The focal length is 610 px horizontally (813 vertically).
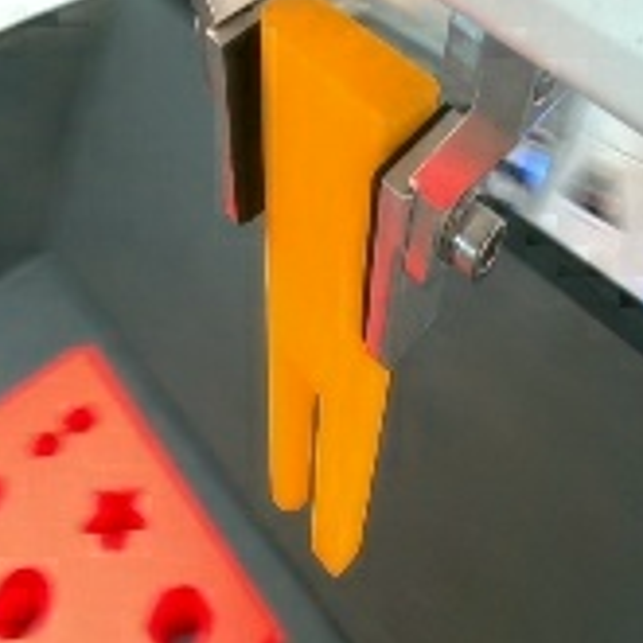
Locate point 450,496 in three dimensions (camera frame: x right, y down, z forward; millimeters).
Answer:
(77, 79, 363)

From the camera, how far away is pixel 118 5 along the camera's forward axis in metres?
0.559

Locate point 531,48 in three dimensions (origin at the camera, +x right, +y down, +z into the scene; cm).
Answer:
(2.5, -2.5, 7.6)

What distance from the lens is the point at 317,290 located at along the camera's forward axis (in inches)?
5.79

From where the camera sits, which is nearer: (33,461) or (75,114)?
(33,461)

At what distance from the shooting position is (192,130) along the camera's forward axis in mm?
495

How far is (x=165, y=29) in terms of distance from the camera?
1.715ft

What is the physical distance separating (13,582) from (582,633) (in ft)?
1.078

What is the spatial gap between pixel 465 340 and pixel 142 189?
300mm

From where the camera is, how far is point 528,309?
1.149 ft

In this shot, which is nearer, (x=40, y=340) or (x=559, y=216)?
(x=559, y=216)

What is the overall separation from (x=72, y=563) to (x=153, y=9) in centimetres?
36.1

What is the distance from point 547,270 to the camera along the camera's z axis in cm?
35.1

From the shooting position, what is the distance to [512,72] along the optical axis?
9.8 centimetres

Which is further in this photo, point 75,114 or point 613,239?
point 75,114

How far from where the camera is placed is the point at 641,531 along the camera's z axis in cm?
31.1

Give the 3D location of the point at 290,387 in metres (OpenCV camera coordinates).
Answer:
(-0.009, 0.015, 0.182)

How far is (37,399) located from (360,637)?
0.850ft

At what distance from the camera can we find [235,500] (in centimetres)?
44.8

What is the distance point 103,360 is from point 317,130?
438mm

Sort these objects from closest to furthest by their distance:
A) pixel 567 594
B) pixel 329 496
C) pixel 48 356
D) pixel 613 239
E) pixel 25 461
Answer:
pixel 329 496 → pixel 567 594 → pixel 25 461 → pixel 613 239 → pixel 48 356

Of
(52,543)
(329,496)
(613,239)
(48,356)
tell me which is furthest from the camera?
(48,356)
